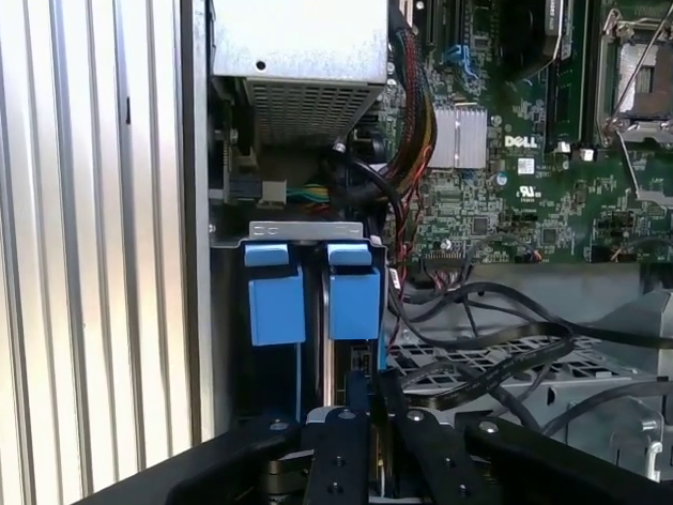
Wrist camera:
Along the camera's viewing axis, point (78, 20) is 28.0 cm out.
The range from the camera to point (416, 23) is 29.6 cm.
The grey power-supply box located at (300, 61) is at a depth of 15.0 cm.
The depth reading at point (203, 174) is 14.4 cm.
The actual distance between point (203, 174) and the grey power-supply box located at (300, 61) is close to 5.2 cm.
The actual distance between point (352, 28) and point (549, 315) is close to 27.8 cm.
